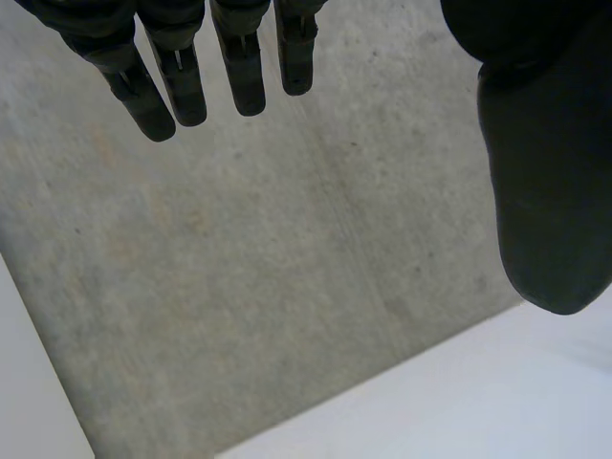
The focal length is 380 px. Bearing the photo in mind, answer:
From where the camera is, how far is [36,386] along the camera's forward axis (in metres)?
0.58

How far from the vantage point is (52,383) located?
2.022ft

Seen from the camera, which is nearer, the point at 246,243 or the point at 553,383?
the point at 553,383

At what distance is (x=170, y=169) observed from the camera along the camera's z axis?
2.197 feet

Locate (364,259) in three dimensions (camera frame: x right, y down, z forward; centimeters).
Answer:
(11.0, 5.2, 71.8)

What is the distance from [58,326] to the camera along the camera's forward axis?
644 millimetres

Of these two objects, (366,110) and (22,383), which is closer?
(22,383)

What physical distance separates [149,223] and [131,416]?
34.4 cm

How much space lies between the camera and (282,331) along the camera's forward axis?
69.6 cm

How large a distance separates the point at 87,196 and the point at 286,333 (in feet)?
1.41

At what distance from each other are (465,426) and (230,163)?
54.7cm

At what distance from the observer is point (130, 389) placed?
659 mm

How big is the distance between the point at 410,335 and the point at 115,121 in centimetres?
67.4

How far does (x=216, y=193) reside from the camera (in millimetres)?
681

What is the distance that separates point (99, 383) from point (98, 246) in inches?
9.51

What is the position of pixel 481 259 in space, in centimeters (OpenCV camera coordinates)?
(35.1, 5.4, 75.2)

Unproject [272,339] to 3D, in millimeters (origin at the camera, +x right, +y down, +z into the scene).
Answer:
(-64, 198, 693)

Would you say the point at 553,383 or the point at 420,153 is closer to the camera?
the point at 553,383

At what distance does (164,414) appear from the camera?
2.185ft

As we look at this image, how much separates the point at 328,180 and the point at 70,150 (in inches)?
18.05

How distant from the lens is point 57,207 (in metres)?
0.65
